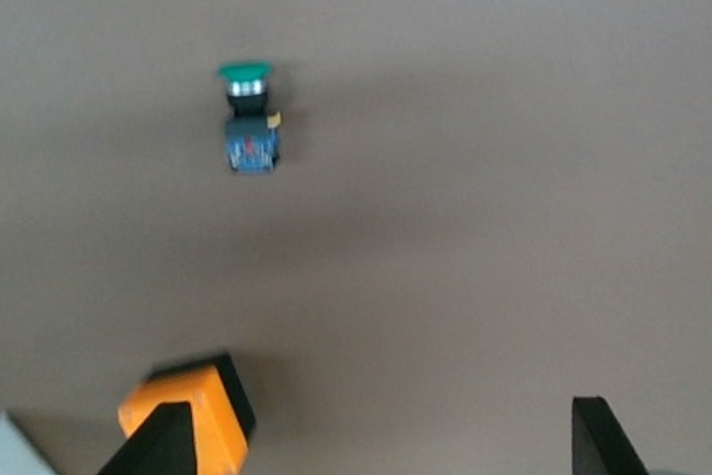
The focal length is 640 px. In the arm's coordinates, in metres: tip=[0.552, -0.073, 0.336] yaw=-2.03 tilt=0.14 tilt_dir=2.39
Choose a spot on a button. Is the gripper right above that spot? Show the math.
Button: pixel (245, 119)
Where the gripper would land: (424, 145)
Error right in the image ≈ -0.132 m
Error up in the image ≈ 0.024 m
Image right, in the arm's axes = (cos(yaw), sin(yaw)) = (cos(-2.03), sin(-2.03)) = (-0.443, -0.896)
Image up, in the arm's axes = (-sin(yaw), cos(yaw)) = (0.896, -0.443)
Move = error right * image right + error up * image up = -0.132 * (-0.443, -0.896) + 0.024 * (0.896, -0.443) = (0.080, 0.108) m
Target = tip + move = (0.552, -0.073) + (0.080, 0.108) = (0.632, 0.035) m
Distance to move = sqrt(0.080^2 + 0.108^2) = 0.134 m
Lined up (within 0.02 m)? 0.134 >= 0.02, so no
